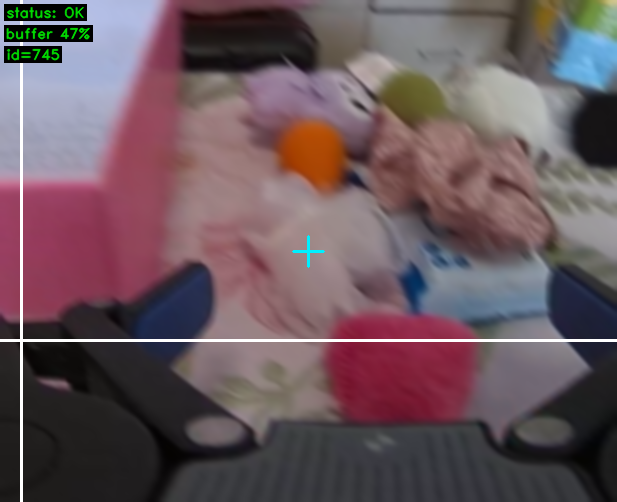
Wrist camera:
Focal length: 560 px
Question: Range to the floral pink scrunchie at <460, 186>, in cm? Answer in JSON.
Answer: {"answer_cm": 24.6}

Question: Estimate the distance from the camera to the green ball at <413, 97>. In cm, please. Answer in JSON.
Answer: {"answer_cm": 30.9}

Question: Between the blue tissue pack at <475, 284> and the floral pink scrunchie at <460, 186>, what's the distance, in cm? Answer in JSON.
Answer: {"answer_cm": 4.7}

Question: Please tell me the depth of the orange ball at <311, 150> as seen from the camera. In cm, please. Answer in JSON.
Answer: {"answer_cm": 31.3}

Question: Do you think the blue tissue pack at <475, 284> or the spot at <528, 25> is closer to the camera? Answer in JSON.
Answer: {"answer": "blue tissue pack at <475, 284>"}

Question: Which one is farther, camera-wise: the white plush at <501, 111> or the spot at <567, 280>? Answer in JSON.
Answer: {"answer": "white plush at <501, 111>"}

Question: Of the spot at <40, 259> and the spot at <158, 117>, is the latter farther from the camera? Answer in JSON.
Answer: {"answer": true}

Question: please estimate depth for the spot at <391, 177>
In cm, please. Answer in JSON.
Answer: {"answer_cm": 27.2}

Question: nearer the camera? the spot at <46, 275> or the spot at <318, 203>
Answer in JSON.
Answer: {"answer": "spot at <46, 275>"}

